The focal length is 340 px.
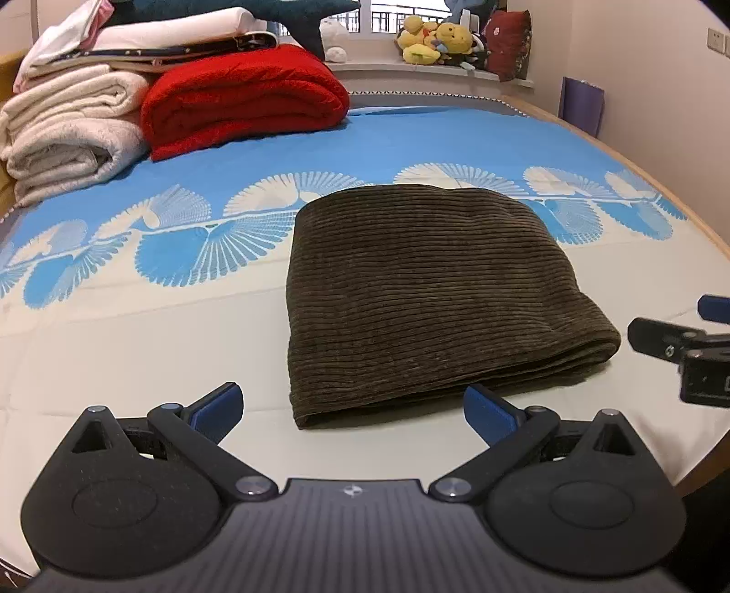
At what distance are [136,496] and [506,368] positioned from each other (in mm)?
288

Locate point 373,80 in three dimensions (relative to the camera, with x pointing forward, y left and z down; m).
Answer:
(1.210, -0.074, -0.927)

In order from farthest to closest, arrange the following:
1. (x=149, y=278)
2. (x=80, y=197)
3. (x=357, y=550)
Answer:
(x=80, y=197)
(x=149, y=278)
(x=357, y=550)

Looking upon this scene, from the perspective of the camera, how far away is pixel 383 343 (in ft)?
0.938

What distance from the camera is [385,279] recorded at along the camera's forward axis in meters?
0.323

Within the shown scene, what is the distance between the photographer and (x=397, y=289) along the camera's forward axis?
31.4 cm

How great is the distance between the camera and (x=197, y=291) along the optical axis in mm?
401

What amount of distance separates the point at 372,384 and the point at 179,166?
0.771 m

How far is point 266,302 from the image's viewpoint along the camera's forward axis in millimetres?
385

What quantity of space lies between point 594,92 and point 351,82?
3.568ft

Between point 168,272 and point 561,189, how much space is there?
773mm

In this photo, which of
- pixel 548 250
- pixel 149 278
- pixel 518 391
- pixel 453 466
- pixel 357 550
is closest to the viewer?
pixel 357 550

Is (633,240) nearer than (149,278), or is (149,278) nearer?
(149,278)

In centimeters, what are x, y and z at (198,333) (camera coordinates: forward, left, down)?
(35.2, 17.4, 3.3)

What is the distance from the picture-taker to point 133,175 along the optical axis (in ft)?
2.401

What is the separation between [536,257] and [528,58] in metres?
1.505

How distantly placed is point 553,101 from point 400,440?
177.5cm

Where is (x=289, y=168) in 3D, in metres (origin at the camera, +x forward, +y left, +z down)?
(0.667, 0.137, -0.281)

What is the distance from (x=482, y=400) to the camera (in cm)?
12.2

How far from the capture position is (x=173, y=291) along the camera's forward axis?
40.0 centimetres

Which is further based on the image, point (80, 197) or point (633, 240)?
point (80, 197)

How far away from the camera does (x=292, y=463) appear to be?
9.88 inches

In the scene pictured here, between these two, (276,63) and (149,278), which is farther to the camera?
(276,63)
